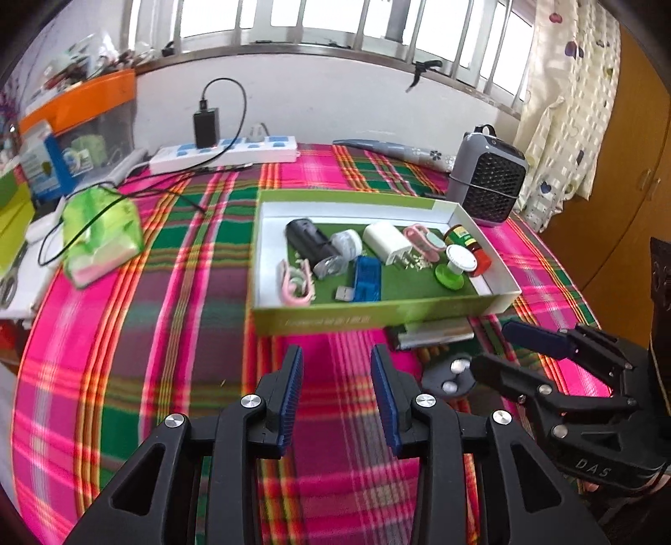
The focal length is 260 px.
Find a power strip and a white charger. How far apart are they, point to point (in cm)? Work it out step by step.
Power strip: pixel (227, 151), depth ≈ 34.0 cm
White charger: pixel (384, 242), depth ≈ 23.4 cm
Difference in the image plane ≈ 27.3 cm
Depth difference = 34.0 − 23.4 = 10.6 cm
Straight-line distance = √(difference in the image plane² + depth difference²) = √(27.3² + 10.6²) = 29.3 cm
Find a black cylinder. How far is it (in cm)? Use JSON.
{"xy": [310, 243], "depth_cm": 21.7}
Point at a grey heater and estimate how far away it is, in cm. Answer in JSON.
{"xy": [491, 182], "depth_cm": 27.9}
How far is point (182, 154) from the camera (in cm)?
32.3
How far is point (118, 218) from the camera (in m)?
0.193
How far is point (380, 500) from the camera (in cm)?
11.3
